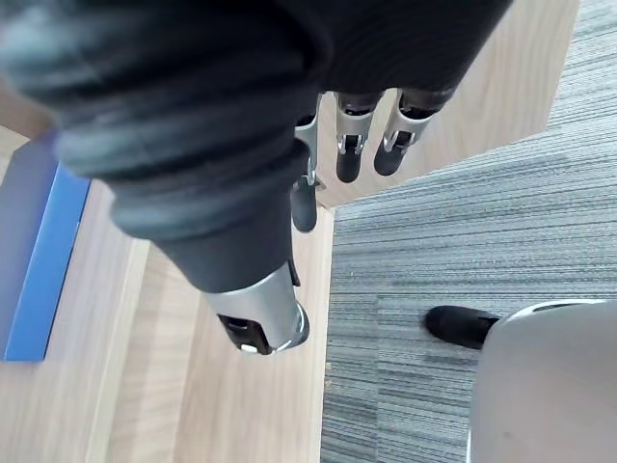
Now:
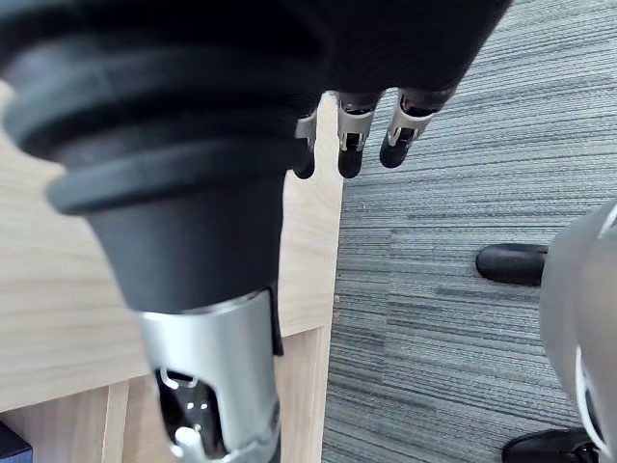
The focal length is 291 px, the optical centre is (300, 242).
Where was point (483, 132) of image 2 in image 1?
[455, 207]
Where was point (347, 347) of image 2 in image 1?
[339, 419]
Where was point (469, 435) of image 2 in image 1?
out of view
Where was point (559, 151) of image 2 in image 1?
[526, 223]
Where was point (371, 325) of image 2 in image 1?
[363, 395]
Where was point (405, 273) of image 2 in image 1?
[393, 339]
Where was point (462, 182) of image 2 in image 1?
[440, 251]
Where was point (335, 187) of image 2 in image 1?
[323, 255]
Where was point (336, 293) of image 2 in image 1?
[328, 360]
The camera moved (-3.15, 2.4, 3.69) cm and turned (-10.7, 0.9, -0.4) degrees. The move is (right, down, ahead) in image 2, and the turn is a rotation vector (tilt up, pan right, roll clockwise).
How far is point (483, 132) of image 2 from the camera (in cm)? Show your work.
Same point in image 1: (455, 207)
Lens distortion: small
Without the rotation = (455, 207) rotated by (10.7, -0.9, 0.4) degrees = (456, 152)
Shift in x = 456 − 483 = -27 px
Pixels from centre = 456 − 300 = 156 px
Depth = (focal length × move right − pixels from centre × move ahead) / shift = (291 × (-3.15) − 156 × 3.69) / (-27) = (-916.65 − 575.64) / (-27) = -1492.29 / (-27) = 55.3 cm
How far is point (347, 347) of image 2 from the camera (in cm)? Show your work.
Same point in image 1: (339, 419)
Lens distortion: small
Without the rotation = (339, 419) rotated by (10.7, -0.9, 0.4) degrees = (330, 351)
Shift in x = 330 − 347 = -17 px
Pixels from centre = 330 − 300 = 30 px
Depth = (focal length × move right − pixels from centre × move ahead) / shift = (291 × (-3.15) − 30 × 3.69) / (-17) = (-916.65 − 110.7) / (-17) = -1027.35 / (-17) = 60.4 cm
